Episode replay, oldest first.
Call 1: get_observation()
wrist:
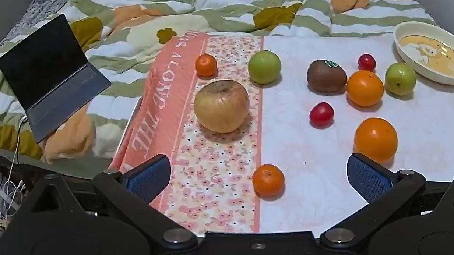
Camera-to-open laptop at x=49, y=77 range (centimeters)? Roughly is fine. ~71 centimeters
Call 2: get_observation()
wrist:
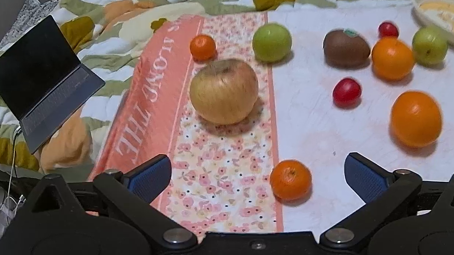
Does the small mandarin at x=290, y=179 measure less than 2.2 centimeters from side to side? no
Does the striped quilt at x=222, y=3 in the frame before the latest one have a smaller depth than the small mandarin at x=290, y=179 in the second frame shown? no
